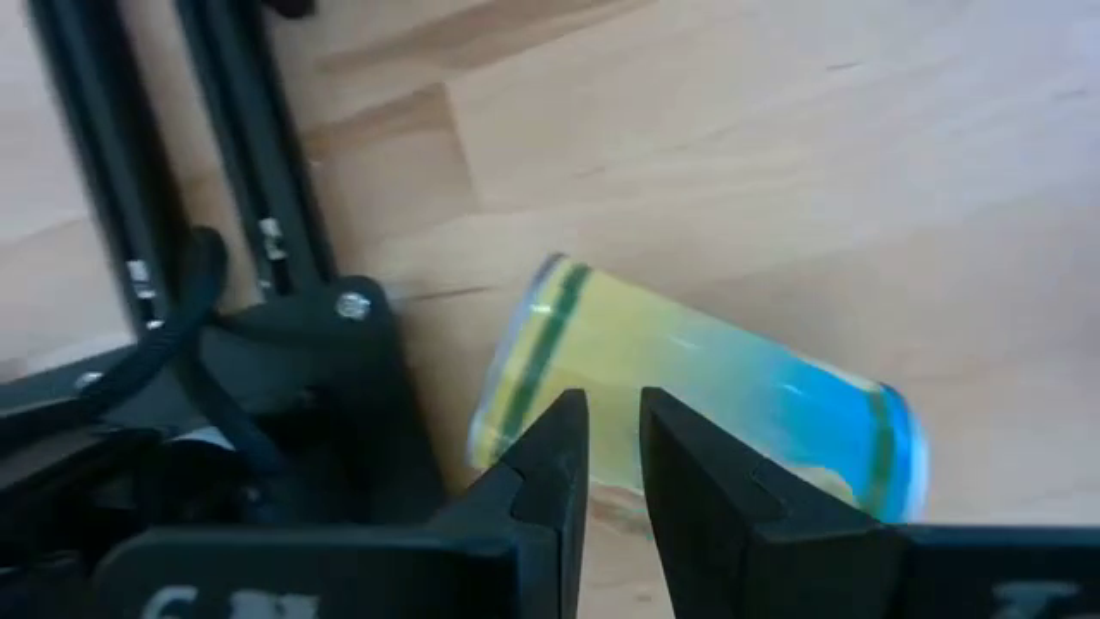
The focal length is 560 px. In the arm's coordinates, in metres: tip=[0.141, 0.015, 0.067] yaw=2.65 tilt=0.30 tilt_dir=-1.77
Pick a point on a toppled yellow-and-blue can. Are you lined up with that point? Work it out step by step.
Toppled yellow-and-blue can: at (705, 368)
Spot straight below the gripper: (606, 387)
Offset right in the picture ≈ 0.024 m
Offset up in the picture ≈ 0.004 m
Picture right, in the arm's axes = (cos(yaw), sin(yaw)) = (cos(2.65), sin(2.65)) = (-0.882, 0.472)
Picture up, in the arm's axes = (-sin(yaw), cos(yaw)) = (-0.472, -0.882)
Move = offset right × picture right + offset up × picture up = 0.024 × (-0.882, 0.472) + 0.004 × (-0.472, -0.882) = (-0.023, 0.008) m
Target = tip + move = (0.141, 0.015) + (-0.023, 0.008) = (0.118, 0.023) m
Distance to move = √((-0.023)² + 0.008²) = 0.024 m
Lined up (within 0.02 m)? 0.024 ≥ 0.02, so no
